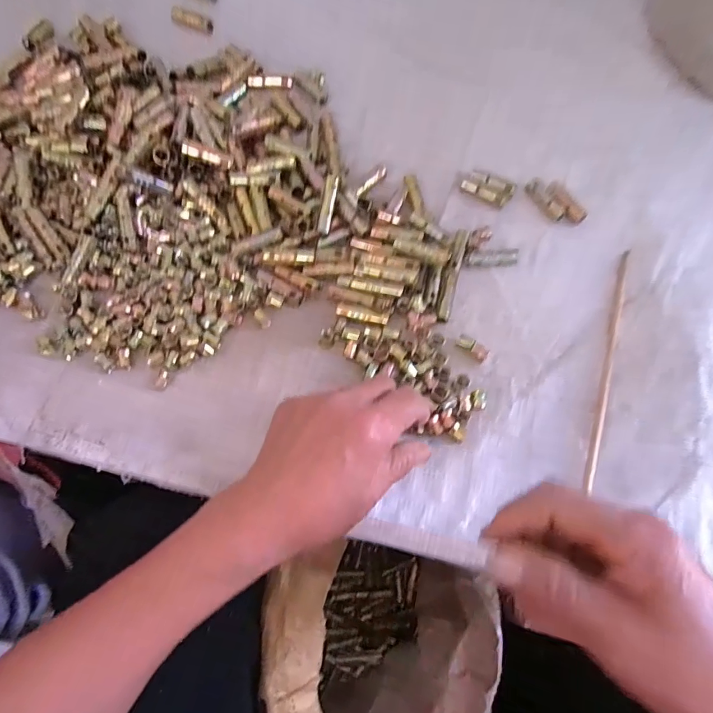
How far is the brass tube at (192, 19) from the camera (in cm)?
41.6
